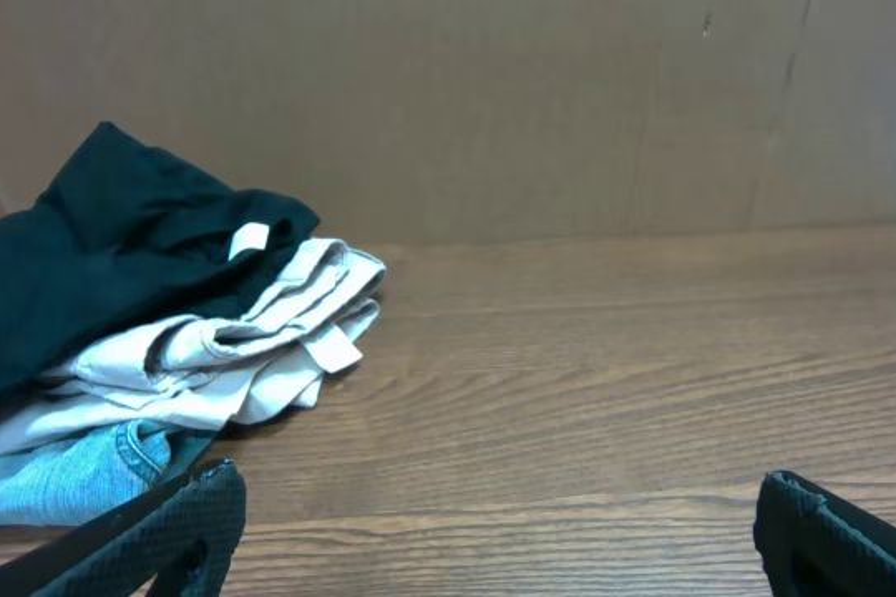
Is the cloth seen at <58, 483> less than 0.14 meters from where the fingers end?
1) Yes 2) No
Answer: 2
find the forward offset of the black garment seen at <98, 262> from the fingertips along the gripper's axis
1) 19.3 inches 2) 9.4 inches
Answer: 2
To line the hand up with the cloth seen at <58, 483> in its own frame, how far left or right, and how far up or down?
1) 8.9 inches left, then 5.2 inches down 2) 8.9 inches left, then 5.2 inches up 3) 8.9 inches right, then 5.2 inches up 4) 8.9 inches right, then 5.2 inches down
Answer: 1
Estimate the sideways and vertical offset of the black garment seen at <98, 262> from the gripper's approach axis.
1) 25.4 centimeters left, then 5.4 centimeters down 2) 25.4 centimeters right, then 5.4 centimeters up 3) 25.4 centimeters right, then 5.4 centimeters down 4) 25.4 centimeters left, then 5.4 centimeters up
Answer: 1
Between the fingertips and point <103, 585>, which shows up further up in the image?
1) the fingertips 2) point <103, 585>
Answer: 1
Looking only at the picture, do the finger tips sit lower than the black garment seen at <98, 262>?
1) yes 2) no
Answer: 1
